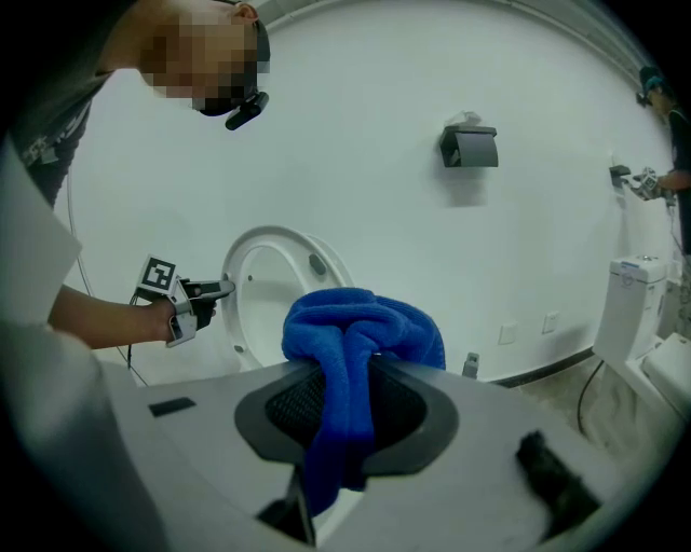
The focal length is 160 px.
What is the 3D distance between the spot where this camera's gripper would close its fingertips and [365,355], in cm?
2.5

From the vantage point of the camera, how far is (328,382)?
0.275 feet

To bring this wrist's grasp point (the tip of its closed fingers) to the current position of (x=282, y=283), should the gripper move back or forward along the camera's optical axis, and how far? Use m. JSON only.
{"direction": "forward", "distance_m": 0.291}

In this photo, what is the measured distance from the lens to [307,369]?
79mm

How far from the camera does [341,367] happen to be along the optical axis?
0.09m

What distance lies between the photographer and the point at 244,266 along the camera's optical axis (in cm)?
39.6

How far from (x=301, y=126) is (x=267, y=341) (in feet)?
2.77

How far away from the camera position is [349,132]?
0.52m

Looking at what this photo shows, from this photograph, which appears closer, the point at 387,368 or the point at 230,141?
the point at 387,368

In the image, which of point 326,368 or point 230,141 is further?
point 230,141

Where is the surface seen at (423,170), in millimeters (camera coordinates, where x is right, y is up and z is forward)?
(268, 368, 482)

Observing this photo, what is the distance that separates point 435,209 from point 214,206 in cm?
103.9

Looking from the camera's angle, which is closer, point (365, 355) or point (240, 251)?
point (365, 355)

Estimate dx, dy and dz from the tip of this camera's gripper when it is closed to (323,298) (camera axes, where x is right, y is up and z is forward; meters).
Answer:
(-0.009, 0.038, 0.003)

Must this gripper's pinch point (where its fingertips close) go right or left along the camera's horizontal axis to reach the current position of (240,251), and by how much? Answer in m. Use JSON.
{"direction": "left", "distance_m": 0.250}

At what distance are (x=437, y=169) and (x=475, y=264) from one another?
36.0 centimetres

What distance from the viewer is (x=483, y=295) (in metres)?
0.50

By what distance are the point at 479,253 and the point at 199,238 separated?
119.0 centimetres

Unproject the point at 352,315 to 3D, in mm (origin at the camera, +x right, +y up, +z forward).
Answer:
(3, -24, 98)

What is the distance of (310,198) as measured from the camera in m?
0.61

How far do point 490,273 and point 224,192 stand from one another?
1.31 m

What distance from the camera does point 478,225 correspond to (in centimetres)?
46.5

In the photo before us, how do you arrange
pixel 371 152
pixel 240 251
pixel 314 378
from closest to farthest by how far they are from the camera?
pixel 314 378 < pixel 240 251 < pixel 371 152

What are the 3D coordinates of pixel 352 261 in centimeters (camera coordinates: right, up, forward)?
(2.0, 5.4, 60.7)

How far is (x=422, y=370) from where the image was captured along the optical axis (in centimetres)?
7.3

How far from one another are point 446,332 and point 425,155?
66.2cm

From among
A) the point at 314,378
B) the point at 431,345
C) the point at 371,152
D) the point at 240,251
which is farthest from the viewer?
the point at 371,152
